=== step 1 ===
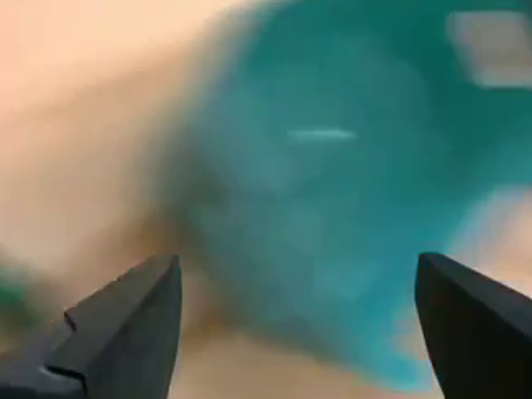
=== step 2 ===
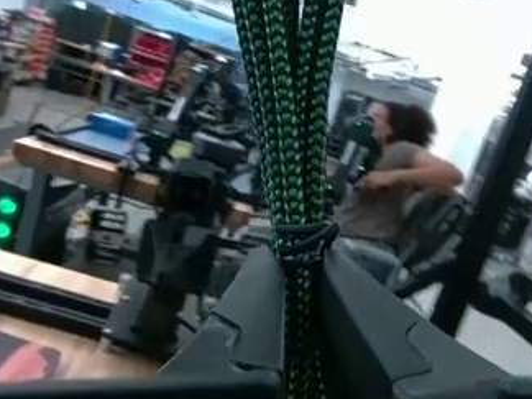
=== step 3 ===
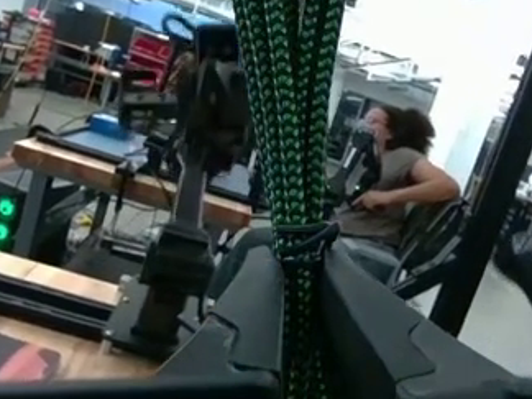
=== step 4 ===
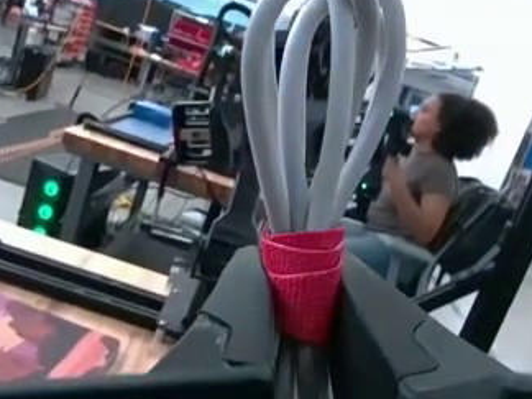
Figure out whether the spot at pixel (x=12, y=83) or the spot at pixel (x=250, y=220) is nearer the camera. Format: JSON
{"answer": "spot at pixel (x=250, y=220)"}
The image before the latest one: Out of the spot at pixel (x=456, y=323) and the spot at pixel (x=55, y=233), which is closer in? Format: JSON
{"answer": "spot at pixel (x=456, y=323)"}
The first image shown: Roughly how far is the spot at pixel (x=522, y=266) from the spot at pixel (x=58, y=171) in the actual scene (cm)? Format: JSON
{"answer_cm": 40.7}
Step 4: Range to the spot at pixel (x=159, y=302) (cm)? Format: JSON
{"answer_cm": 77.9}
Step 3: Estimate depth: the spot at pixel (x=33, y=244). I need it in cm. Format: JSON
{"answer_cm": 179.2}
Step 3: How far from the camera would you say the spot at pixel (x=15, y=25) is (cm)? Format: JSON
{"answer_cm": 533.2}
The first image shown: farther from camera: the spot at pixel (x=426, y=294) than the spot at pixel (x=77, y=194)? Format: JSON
{"answer": false}
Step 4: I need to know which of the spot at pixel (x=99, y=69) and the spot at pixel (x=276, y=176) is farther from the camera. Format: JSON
{"answer": "spot at pixel (x=99, y=69)"}
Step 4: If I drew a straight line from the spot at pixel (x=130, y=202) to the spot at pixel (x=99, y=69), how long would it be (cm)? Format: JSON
{"answer_cm": 344.7}
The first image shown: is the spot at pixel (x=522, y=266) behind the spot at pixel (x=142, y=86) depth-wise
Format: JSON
{"answer": true}
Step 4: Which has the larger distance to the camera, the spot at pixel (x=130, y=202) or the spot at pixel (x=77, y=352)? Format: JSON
{"answer": "spot at pixel (x=130, y=202)"}
